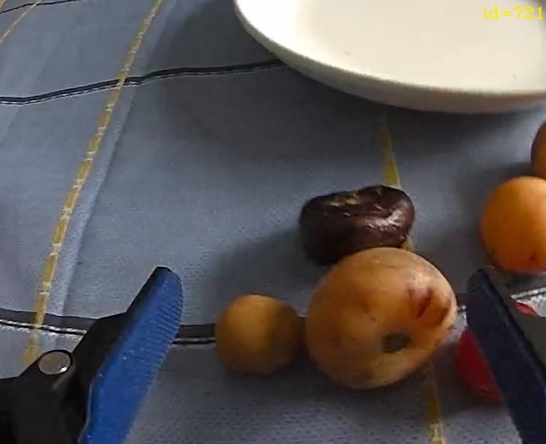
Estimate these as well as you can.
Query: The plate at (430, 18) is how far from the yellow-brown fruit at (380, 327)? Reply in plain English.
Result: Estimated: 22.2 centimetres.
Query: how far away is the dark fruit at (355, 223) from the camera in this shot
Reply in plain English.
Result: 14.7 centimetres, roughly.
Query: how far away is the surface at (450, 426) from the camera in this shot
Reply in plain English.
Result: It's roughly 12.5 centimetres from the lens.
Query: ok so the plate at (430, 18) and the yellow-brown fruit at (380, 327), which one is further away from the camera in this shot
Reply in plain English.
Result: The plate.
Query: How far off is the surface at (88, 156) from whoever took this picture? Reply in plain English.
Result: Roughly 22.8 centimetres from the viewpoint.
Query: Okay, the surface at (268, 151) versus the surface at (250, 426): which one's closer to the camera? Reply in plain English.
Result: The surface at (250, 426), by the look of it.
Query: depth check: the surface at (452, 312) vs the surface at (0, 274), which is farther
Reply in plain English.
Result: The surface at (0, 274) is farther.
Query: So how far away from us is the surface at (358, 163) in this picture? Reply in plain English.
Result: Around 19.7 centimetres.
